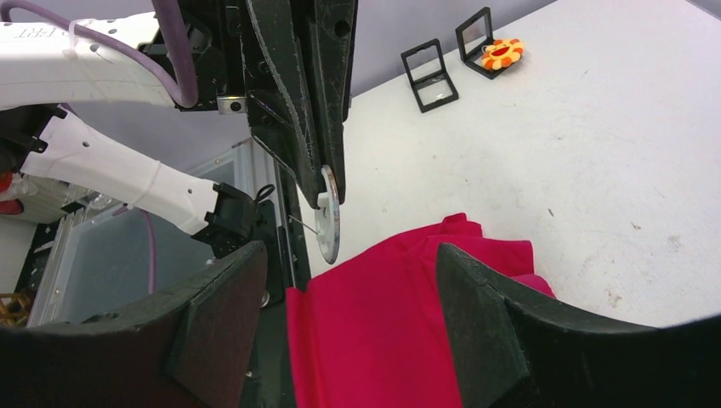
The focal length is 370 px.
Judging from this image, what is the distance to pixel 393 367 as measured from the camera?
0.448 m

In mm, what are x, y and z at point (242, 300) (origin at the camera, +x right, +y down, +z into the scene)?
(-36, 30, 115)

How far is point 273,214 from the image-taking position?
2.120 ft

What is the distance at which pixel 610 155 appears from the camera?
0.490 metres

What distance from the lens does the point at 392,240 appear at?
1.761ft

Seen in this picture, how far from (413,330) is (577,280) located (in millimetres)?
202

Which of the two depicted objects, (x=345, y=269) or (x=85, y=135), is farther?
(x=345, y=269)

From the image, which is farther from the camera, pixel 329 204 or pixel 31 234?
pixel 31 234

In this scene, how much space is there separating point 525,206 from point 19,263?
294.7 centimetres

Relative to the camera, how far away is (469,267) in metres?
0.109

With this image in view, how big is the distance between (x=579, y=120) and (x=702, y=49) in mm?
194

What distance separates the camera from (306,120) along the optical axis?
16.2cm

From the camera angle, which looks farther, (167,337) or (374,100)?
(374,100)

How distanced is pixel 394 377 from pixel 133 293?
51.6cm

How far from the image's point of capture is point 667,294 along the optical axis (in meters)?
0.388

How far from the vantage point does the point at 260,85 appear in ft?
0.639

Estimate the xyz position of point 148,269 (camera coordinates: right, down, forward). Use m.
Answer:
(-0.395, 0.126, 0.691)

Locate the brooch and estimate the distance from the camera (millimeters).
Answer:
[328, 217], 161 millimeters
